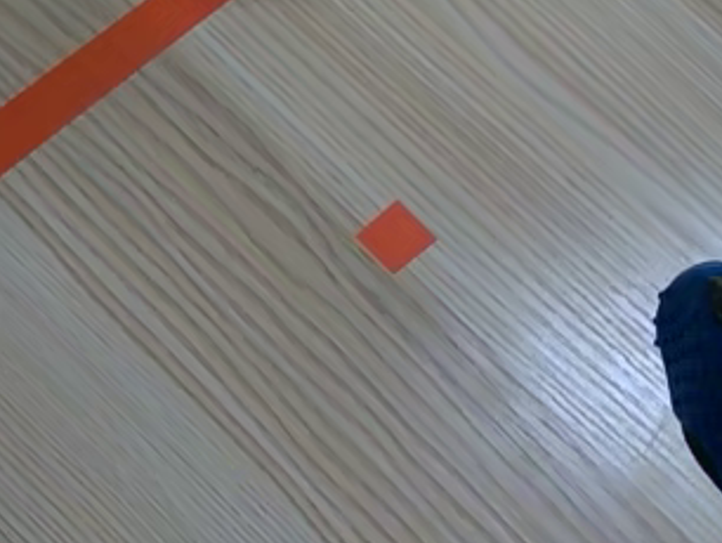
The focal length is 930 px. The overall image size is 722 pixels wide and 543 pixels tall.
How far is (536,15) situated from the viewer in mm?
347

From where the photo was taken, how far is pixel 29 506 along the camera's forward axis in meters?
0.280

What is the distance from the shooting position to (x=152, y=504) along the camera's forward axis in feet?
0.929

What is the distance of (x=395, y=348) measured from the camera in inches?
11.96

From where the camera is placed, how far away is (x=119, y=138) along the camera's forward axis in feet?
1.045

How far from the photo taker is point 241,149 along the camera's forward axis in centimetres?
32.1

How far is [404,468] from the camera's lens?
29.2 centimetres

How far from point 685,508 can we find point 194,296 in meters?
0.174

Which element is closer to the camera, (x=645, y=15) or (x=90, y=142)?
(x=90, y=142)

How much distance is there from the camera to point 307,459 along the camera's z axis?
0.955 feet

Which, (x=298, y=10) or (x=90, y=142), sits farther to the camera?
(x=298, y=10)

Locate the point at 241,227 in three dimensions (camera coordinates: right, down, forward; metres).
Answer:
(-0.040, -0.015, 0.312)

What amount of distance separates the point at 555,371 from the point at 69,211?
17.0 cm

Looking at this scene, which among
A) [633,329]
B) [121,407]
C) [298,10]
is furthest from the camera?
[298,10]

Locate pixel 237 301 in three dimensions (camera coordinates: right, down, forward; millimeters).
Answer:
(-40, 10, 304)

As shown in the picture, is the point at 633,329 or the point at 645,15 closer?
the point at 633,329

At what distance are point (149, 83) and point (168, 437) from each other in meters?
0.123

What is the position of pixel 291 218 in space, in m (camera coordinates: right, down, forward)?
(-0.023, -0.018, 0.315)

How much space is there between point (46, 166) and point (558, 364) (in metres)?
0.184

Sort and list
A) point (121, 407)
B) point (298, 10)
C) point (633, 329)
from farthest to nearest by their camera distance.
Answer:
point (298, 10) → point (633, 329) → point (121, 407)

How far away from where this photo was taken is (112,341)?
29.7cm

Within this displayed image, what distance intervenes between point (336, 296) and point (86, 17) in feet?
0.443

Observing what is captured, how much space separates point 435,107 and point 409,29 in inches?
1.29
